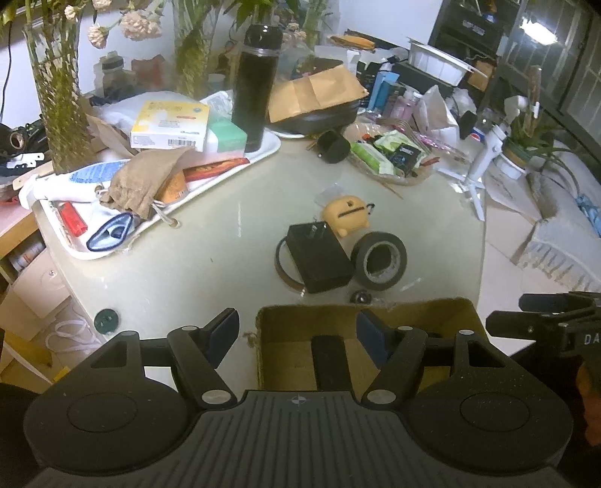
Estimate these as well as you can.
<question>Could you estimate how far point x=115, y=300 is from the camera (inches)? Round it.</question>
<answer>10 inches.</answer>
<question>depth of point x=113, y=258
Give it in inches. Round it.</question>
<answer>12 inches.</answer>
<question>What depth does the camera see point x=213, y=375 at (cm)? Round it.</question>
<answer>7 centimeters.</answer>
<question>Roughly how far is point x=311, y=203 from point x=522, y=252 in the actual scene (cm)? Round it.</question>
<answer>136 centimeters.</answer>
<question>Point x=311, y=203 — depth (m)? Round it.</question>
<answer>0.44 meters.</answer>
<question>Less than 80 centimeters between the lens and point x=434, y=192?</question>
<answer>Yes.</answer>
